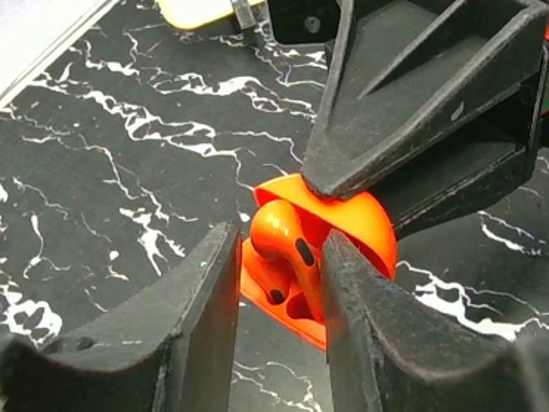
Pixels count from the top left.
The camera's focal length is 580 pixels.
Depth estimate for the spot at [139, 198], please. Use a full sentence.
From the lens, the spot at [139, 198] is about 410 mm away.

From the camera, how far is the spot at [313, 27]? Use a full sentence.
The range from the camera to the spot at [313, 27] is 278 mm.

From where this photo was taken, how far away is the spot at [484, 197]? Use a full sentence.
The camera is separated from the spot at [484, 197] by 193 mm.

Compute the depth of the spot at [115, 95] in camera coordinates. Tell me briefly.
The depth of the spot at [115, 95] is 472 mm.

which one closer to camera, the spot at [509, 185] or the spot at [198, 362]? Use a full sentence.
Of the spot at [509, 185] and the spot at [198, 362], nearest the camera position is the spot at [198, 362].

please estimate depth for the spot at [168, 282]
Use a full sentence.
The estimated depth of the spot at [168, 282] from the camera is 105 mm.

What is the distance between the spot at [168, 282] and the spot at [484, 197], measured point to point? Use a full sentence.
The spot at [168, 282] and the spot at [484, 197] are 126 mm apart.

